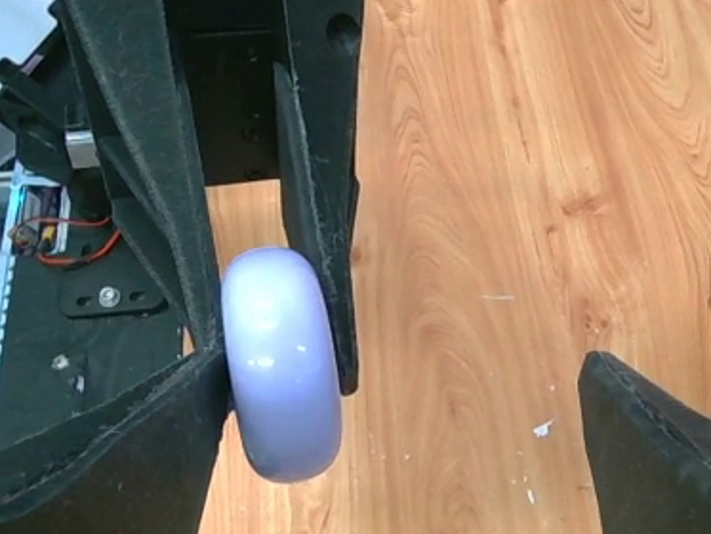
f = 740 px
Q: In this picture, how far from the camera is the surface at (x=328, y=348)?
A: The surface at (x=328, y=348) appears at a camera distance of 14.6 centimetres.
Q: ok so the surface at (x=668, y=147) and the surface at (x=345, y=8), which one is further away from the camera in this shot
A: Comparing the surface at (x=345, y=8) and the surface at (x=668, y=147), the more distant object is the surface at (x=668, y=147).
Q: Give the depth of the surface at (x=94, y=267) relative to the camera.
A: The image puts the surface at (x=94, y=267) at a depth of 52.3 centimetres.
